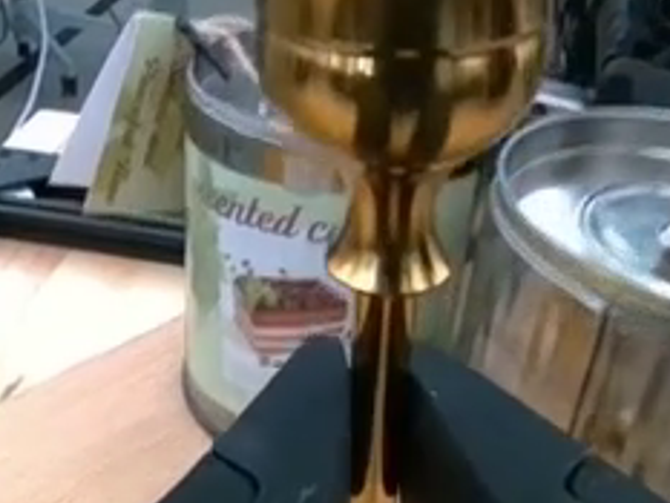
Say whether the surface at [286, 429] is located less than 100mm from the camera that shot this. Write 1 for yes and 0 for no. 1
Quick check: how far is the surface at [294, 119] from the surface at [625, 225]? Roughly is fine. Answer in a sentence. It's about 101mm.
nearer the camera? the surface at [64, 61] or the surface at [435, 248]
Answer in a sentence. It's the surface at [435, 248].
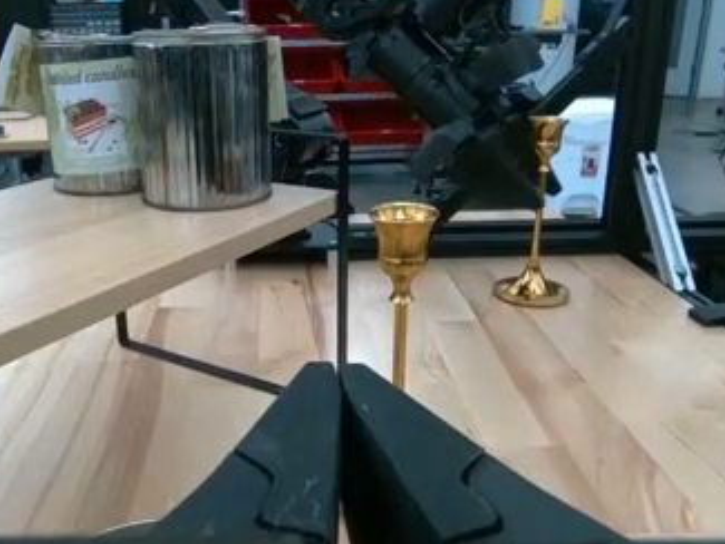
Say whether the surface at [168, 34] is located less than 650mm from the camera that shot this. Write 1 for yes and 0 for no. 1
Quick check: how far is the surface at [168, 34] from the surface at [699, 125]? Roughly is fine. Answer in a sentence. It's about 4887mm.
nearer the camera? the surface at [362, 460] or the surface at [699, 125]
Answer in a sentence. It's the surface at [362, 460].
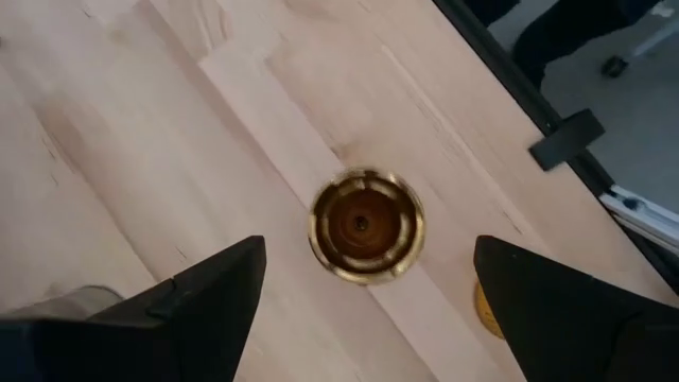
Say whether the surface at [450, 317] is located less than 100mm from the camera that shot this. Write 1 for yes and 0 for no. 0
Quick check: how far is the surface at [372, 245] from the surface at [236, 162]? Roughly is fine. Answer in a sentence. It's about 137mm.
